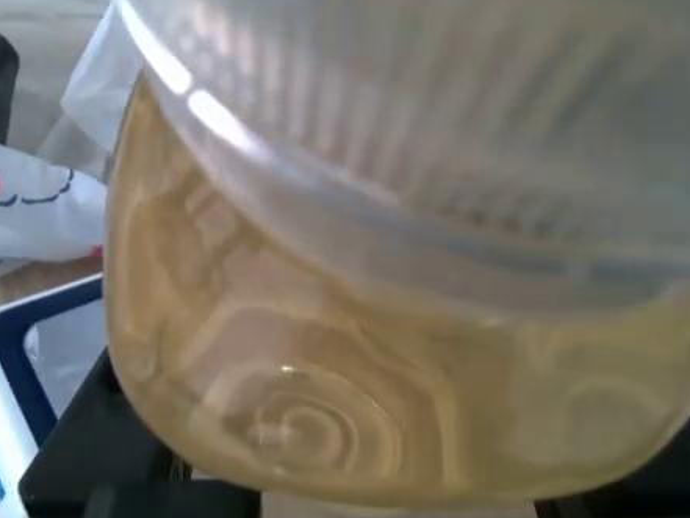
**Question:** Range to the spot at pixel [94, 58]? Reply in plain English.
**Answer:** The distance from the camera to the spot at pixel [94, 58] is 388 millimetres.

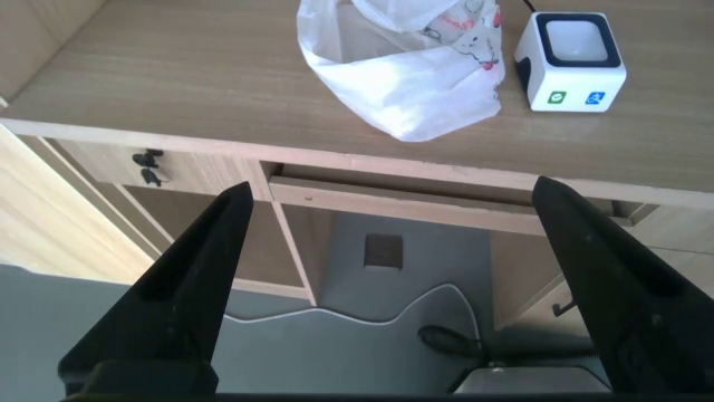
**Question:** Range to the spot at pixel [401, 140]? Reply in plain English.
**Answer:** The distance from the camera to the spot at pixel [401, 140] is 414 millimetres.

